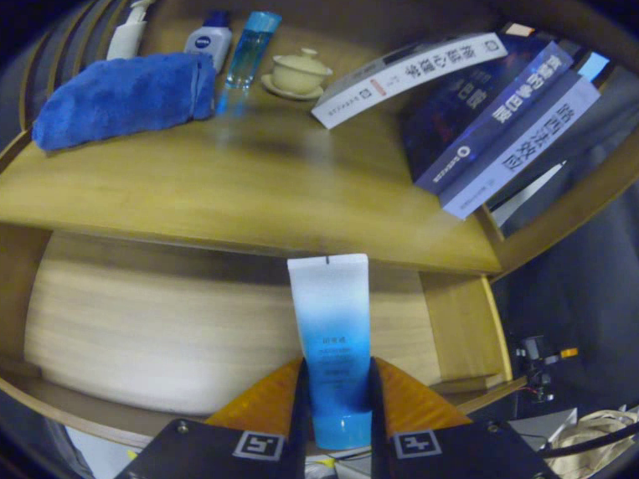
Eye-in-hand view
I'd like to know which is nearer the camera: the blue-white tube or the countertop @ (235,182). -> The blue-white tube
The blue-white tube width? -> 3.2 centimetres
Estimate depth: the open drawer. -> 19.9 centimetres
